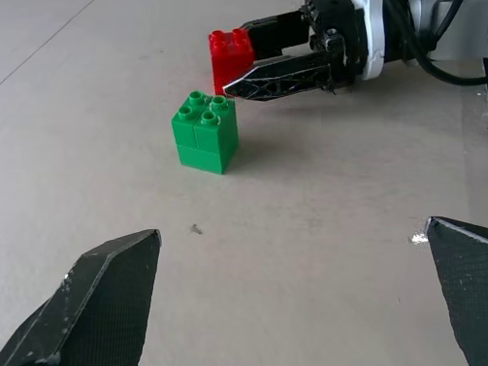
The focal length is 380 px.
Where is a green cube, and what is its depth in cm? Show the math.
Location: (206, 130)
Edge pixels: (197, 168), (212, 96)
Apparent span = √((212 - 197)² + (168 - 96)²) = 74 px
Actual span ≈ 4.8 cm
Distance from the camera = focal length × actual span / apparent span = 380 × 4.8 / 74 = 24.6 cm
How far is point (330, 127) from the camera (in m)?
0.282
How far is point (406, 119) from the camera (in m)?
0.283
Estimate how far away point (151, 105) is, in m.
0.298
